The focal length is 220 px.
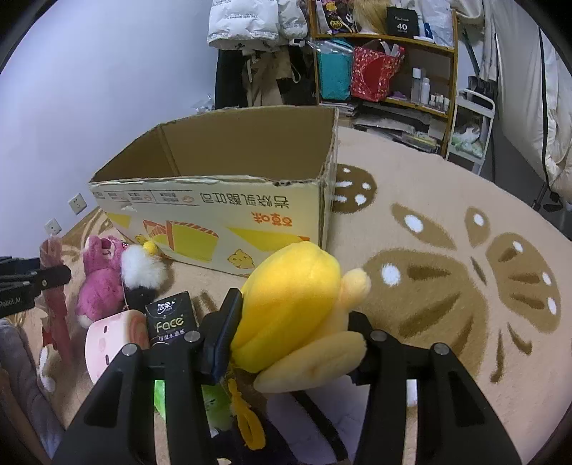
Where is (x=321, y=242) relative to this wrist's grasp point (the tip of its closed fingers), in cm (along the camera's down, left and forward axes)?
(-3.3, -2.2, 1.2)

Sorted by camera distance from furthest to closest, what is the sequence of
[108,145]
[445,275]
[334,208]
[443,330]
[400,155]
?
[108,145], [400,155], [334,208], [445,275], [443,330]

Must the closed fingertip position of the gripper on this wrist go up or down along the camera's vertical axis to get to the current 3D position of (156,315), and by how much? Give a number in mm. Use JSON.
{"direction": "down", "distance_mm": 30}

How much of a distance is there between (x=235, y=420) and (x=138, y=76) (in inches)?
52.02

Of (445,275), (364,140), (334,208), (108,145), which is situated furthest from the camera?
(108,145)

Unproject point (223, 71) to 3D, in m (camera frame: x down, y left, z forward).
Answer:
(-0.842, 0.314, 0.852)

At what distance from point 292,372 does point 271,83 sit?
1.211 metres

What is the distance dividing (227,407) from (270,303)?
8.4 cm

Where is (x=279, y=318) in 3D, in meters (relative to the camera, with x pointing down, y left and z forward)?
(0.030, 0.002, 0.077)

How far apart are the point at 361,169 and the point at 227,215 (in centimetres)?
24.6

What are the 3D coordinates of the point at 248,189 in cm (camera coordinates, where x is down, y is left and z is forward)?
(-2.6, 1.9, 11.4)

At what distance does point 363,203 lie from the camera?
255mm

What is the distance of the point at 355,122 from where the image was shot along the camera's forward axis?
96.2cm

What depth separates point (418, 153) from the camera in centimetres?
36.6

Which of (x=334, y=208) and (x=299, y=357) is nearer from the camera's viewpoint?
(x=299, y=357)

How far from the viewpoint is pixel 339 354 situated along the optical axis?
0.067m

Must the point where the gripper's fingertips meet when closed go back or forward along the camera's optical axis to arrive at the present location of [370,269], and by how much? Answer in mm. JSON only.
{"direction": "forward", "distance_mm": 62}

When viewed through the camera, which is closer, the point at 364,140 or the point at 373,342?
the point at 373,342

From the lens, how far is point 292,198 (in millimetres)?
113

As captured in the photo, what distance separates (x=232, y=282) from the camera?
7.84 inches

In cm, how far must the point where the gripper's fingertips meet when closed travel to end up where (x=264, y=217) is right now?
5.0

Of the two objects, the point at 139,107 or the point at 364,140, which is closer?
the point at 364,140

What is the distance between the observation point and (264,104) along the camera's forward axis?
102.5 centimetres

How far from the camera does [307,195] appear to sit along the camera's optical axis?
0.359ft

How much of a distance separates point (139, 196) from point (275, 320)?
0.143 meters

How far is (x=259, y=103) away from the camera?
1.022 meters

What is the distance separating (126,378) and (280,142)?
24.7 cm
